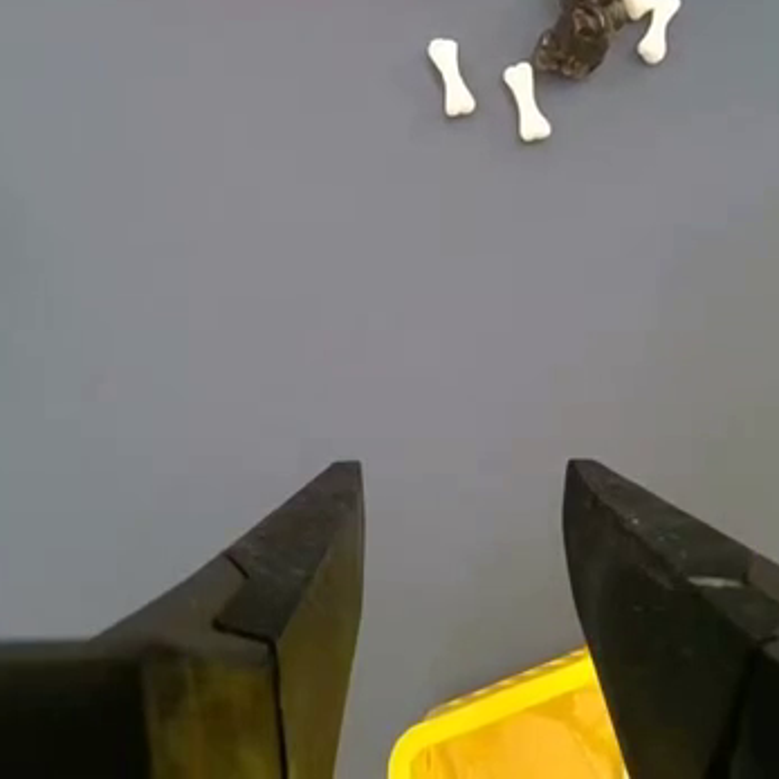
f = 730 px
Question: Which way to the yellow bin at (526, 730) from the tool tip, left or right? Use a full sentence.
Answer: From the hand's current position, the yellow bin at (526, 730) is to the right.

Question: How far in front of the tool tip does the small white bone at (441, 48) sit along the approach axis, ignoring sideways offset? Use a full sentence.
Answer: The along-axis distance from the fingertips to the small white bone at (441, 48) works out to 15.4cm.

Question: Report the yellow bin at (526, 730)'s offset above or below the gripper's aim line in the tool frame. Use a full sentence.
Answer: In the end effector's frame, the vertical correction needed to align with the yellow bin at (526, 730) is 10.7cm down.

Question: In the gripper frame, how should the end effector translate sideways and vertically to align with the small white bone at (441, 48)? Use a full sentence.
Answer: Aligning the claw with the small white bone at (441, 48) in gripper coordinates takes 0.1cm to the right and 7.1cm up.

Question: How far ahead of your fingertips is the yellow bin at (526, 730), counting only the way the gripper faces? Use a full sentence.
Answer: In the gripper's forward direction, the gap from the tips to the yellow bin at (526, 730) measures 5.8cm.

